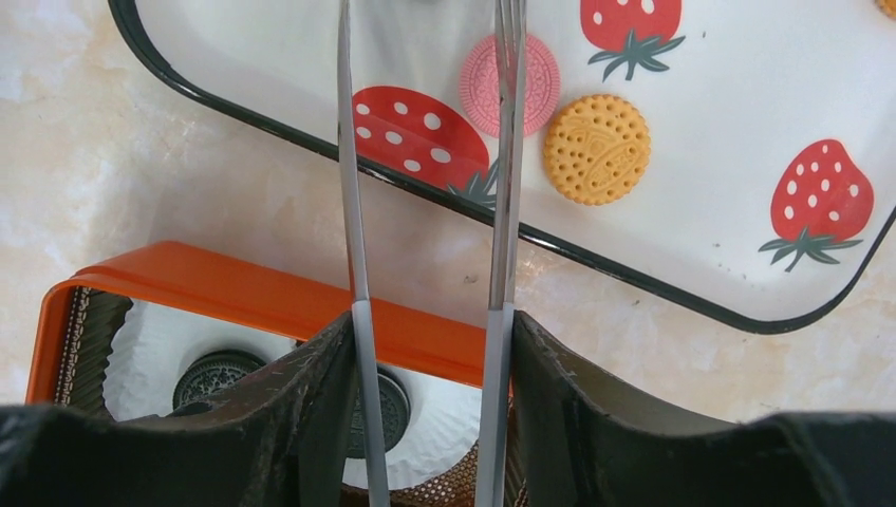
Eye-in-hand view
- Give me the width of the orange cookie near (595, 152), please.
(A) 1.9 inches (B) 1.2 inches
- A
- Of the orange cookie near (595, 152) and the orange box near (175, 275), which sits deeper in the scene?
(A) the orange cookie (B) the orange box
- A
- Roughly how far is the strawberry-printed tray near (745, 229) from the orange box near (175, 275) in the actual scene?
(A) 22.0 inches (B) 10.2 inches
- B
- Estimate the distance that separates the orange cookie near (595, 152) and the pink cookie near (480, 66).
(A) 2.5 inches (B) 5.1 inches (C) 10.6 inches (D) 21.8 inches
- A
